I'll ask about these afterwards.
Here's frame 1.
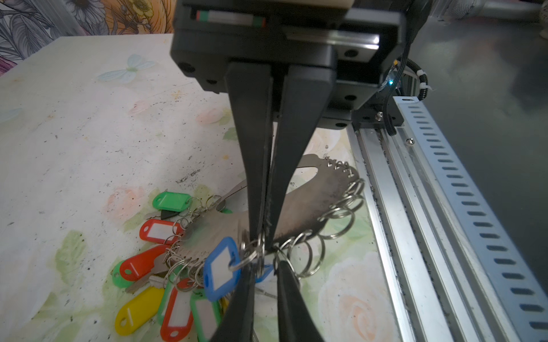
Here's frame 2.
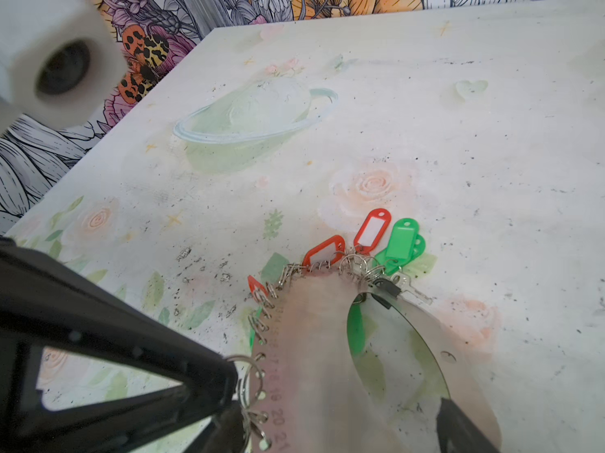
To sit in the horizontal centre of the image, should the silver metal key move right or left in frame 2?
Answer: left
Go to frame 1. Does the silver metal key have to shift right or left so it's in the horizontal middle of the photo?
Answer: right
